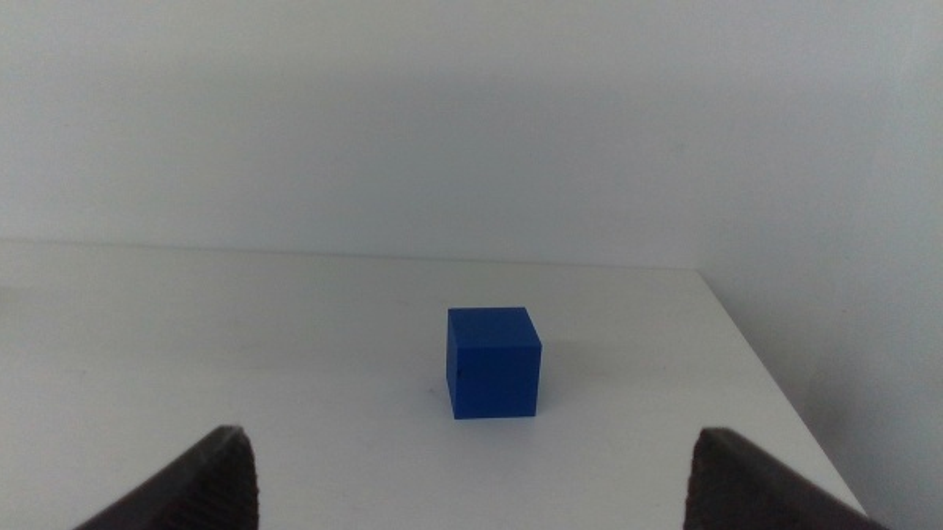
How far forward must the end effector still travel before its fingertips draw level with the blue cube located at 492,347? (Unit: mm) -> 273mm
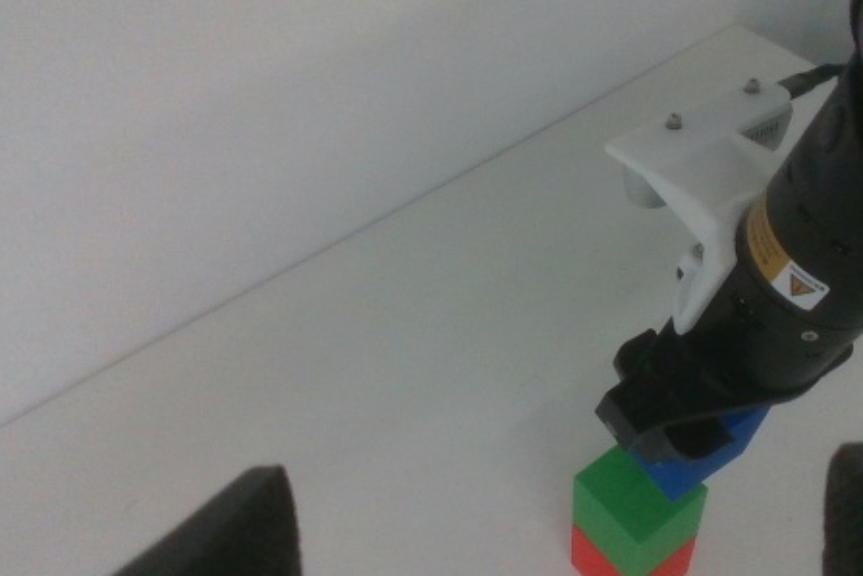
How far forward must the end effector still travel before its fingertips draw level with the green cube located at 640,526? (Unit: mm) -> 254mm
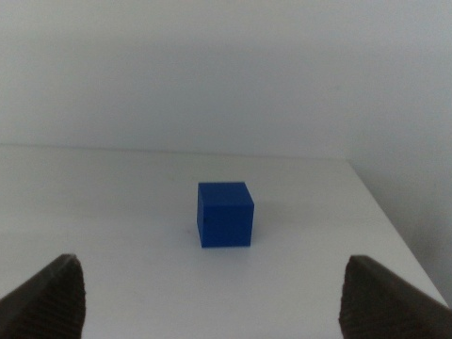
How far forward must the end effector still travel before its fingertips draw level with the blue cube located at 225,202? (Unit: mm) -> 280mm
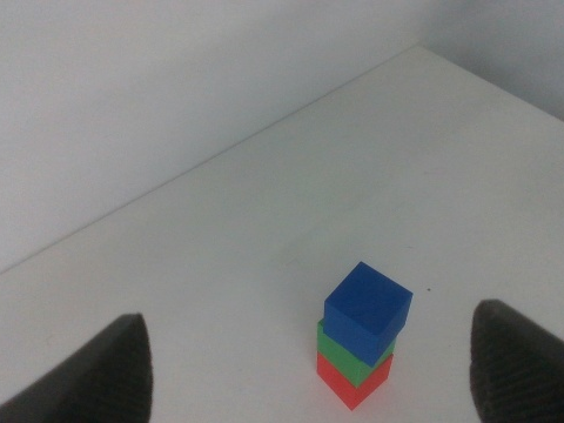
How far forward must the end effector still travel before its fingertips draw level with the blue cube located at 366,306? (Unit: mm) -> 241mm
